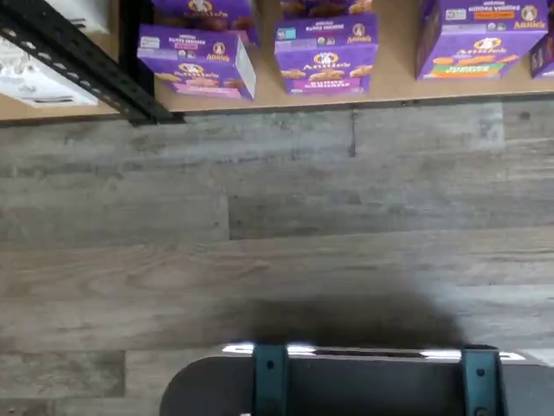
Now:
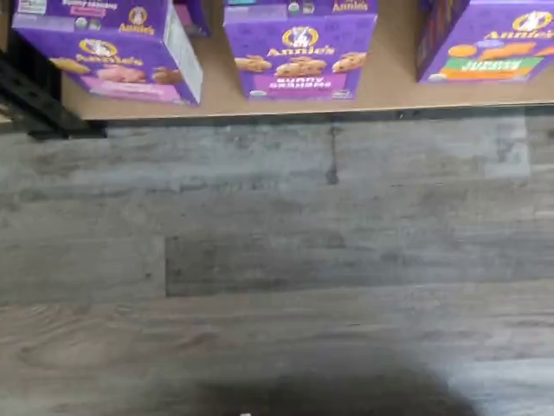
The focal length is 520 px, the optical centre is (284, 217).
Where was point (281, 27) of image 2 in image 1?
[312, 53]
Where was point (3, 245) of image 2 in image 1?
[113, 202]
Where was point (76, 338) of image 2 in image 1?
[167, 268]
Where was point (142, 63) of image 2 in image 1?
[218, 76]
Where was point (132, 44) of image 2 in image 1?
[214, 66]
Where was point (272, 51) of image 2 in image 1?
[306, 66]
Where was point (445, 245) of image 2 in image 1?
[437, 202]
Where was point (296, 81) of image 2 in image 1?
[324, 83]
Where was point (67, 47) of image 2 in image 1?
[170, 67]
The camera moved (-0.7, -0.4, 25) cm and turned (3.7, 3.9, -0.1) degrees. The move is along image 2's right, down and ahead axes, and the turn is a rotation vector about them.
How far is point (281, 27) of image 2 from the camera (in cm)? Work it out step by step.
Match in image 1: (312, 53)
Lens distortion: small
With the camera's turn undone = (312, 53) rotated by (-3.7, -3.9, 0.1) degrees = (277, 89)
Shift in y = 89 - 27 = 62 px
Pixels from centre = 89 - 217 = -128 px
Depth = (focal length * move down - pixels from centre * move ahead) / shift = (520 * (-0.4) - (-128) * 25) / 62 = (-208 - (-3200)) / 62 = 2992 / 62 = 48.3 cm
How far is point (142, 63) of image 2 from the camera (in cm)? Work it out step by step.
Match in image 1: (218, 76)
Lens distortion: small
With the camera's turn undone = (218, 76) rotated by (-3.7, -3.9, 0.1) degrees = (183, 110)
Shift in y = 110 - 63 = 47 px
Pixels from centre = 110 - 217 = -107 px
Depth = (focal length * move down - pixels from centre * move ahead) / shift = (520 * (-0.4) - (-107) * 25) / 47 = (-208 - (-2675)) / 47 = 2467 / 47 = 52.5 cm
